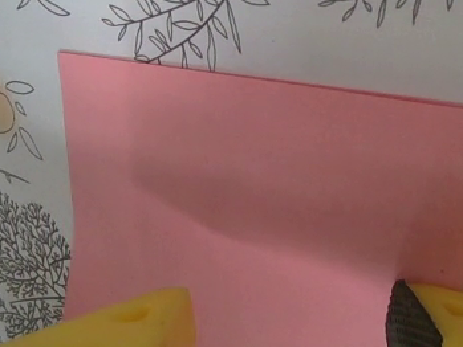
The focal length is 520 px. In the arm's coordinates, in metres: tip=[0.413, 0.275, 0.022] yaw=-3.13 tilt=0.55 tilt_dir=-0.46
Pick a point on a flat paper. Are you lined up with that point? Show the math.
Flat paper: at (275, 178)
Spot straight below the gripper: (318, 285)
Offset right in the image ≈ -0.009 m
Offset up in the image ≈ 0.021 m
Image right, in the arm's axes = (cos(yaw), sin(yaw)) = (cos(-3.13), sin(-3.13)) = (-1.000, -0.012)
Image up, in the arm's axes = (-sin(yaw), cos(yaw)) = (0.012, -1.000)
Move = offset right * image right + offset up * image up = -0.009 * (-1.000, -0.012) + 0.021 * (0.012, -1.000) = (0.009, -0.021) m
Target = tip + move = (0.413, 0.275) + (0.009, -0.021) = (0.422, 0.254) m
Distance to move = sqrt(0.009^2 + (-0.021)^2) = 0.023 m
Lined up (within 0.02 m)? 0.023 >= 0.02, so no
